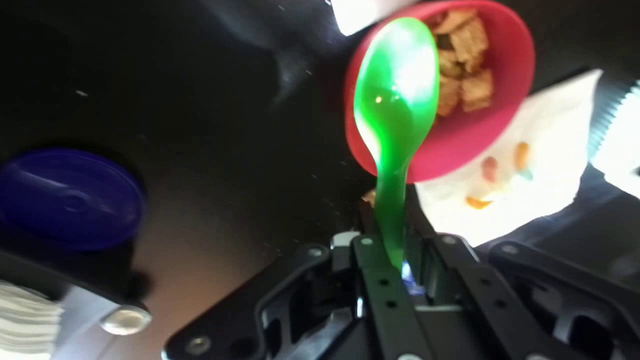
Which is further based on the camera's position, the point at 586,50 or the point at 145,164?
the point at 586,50

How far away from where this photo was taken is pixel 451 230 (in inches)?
15.03

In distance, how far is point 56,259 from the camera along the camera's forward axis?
0.825 ft

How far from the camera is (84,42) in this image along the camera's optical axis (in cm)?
20.0

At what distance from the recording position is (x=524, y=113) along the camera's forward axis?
30.6 cm

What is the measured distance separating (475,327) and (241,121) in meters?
0.202

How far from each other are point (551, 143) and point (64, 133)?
385 millimetres

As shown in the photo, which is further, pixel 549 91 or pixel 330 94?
pixel 549 91

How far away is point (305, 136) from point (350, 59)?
63mm

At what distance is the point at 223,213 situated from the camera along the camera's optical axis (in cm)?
29.8

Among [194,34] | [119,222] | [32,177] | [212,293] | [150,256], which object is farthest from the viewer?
[212,293]

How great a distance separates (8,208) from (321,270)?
0.247m

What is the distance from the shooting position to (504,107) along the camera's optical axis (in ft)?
0.937

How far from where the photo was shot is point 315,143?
0.277 m

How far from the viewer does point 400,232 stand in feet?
0.496

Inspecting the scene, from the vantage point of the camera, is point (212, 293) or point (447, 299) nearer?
point (447, 299)

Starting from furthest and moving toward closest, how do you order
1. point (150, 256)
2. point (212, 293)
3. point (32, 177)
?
point (212, 293), point (150, 256), point (32, 177)

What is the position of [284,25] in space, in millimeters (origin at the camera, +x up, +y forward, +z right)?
(93, 218, -23)

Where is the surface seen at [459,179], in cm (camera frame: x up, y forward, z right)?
(0.3, 33.7, 12.5)

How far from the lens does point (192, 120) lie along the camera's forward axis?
0.242 m

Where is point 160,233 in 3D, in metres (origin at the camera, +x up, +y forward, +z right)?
(-0.041, 0.296, -0.131)

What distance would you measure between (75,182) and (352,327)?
0.236 m

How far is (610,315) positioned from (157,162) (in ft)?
0.832
